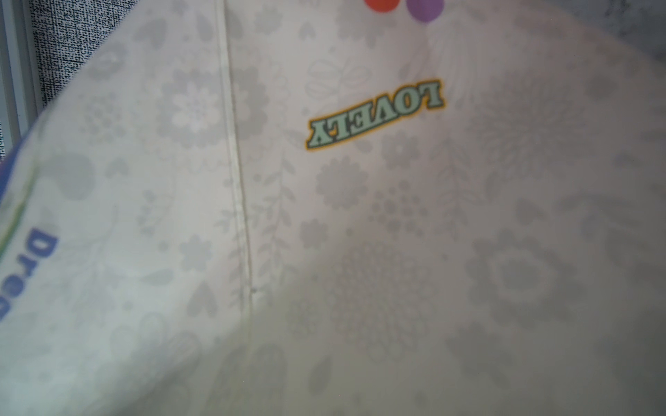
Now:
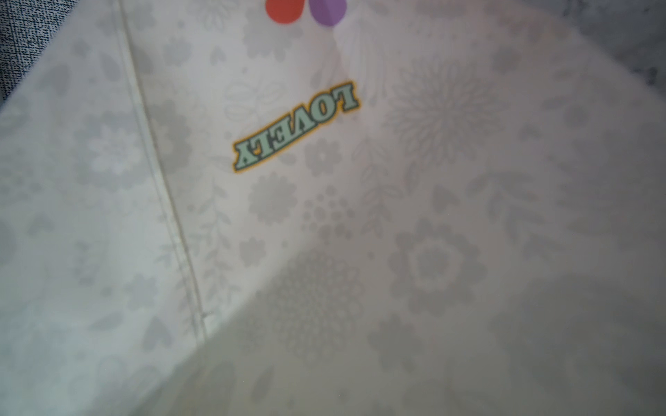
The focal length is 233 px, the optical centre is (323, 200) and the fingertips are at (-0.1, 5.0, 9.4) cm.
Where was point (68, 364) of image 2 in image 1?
[115, 312]
